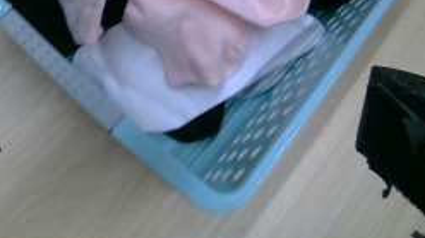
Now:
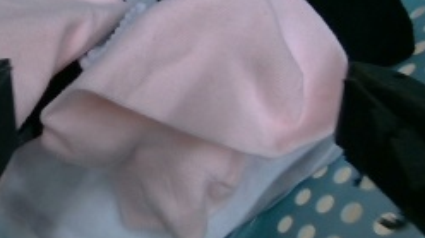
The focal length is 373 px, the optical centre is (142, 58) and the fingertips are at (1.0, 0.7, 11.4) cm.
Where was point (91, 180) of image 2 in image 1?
[148, 55]
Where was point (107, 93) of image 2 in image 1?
out of view
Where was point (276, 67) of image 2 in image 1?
out of view
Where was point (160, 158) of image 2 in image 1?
[196, 26]
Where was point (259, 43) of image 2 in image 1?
out of view
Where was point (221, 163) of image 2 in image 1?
[233, 32]
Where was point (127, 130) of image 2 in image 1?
[178, 4]
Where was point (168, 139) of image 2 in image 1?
[201, 13]
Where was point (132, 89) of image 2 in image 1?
out of view
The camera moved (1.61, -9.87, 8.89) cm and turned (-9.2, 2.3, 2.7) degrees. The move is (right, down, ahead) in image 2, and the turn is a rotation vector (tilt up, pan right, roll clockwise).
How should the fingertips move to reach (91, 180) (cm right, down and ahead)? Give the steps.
Match in image 1: (148, 55)
Lens distortion: small
Without the rotation = (148, 55) rotated by (9.2, -2.3, -2.7) degrees = (131, -5)
Parallax in y = -5 - 180 = -185 px
Pixels from centre = -5 - 58 = -63 px
Depth = (focal length * move down - pixels from centre * move ahead) / parallax = (373 * (-9.87) - (-63) * 8.89) / (-185) = (-3681.51 - (-560.07)) / (-185) = -3121.44 / (-185) = 16.9 cm
Right of the camera = (x - centre x) * depth / focal length = (91 - 142) * 16.9 / 373 = -2.3 cm
Down from the camera = (y - centre y) * depth / focal length = (180 - 58) * 16.9 / 373 = 5.5 cm
From the fingertips = (right, down, depth) - fingertips = (-2.3, 5.5, 16.9) - (1.0, 0.7, 11.4) = (-3.3, 4.8, 5.5) cm
Is that point where the fingertips would close? no
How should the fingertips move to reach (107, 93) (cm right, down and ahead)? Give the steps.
Match in image 1: out of view, so can't triangulate
Estimated depth ~ 12.3 cm
Right of the camera = (x - centre x) * depth / focal length = (107 - 142) * 12.3 / 373 = -1.2 cm
Down from the camera = (y - centre y) * depth / focal length = (93 - 58) * 12.3 / 373 = 1.2 cm
From the fingertips = (right, down, depth) - fingertips = (-1.2, 1.2, 12.3) - (1.0, 0.7, 11.4) = (-2.2, 0.5, 0.9) cm
Is that point where the fingertips would close? maybe
